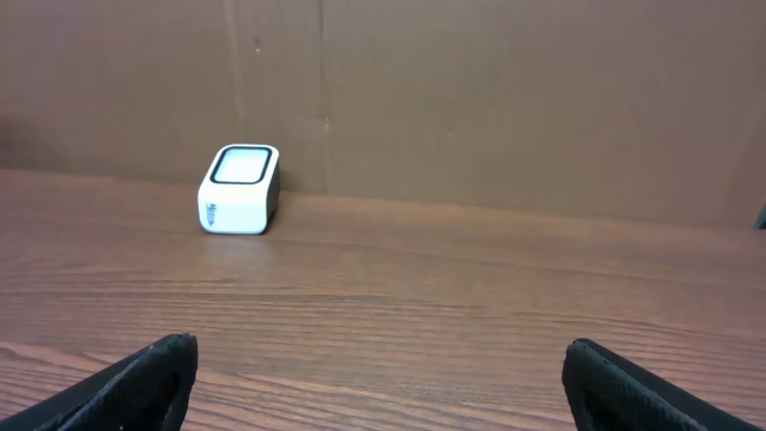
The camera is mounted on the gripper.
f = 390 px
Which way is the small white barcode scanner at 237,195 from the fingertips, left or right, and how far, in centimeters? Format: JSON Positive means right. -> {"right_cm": -18.3}
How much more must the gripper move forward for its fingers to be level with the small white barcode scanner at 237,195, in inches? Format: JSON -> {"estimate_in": 15.2}
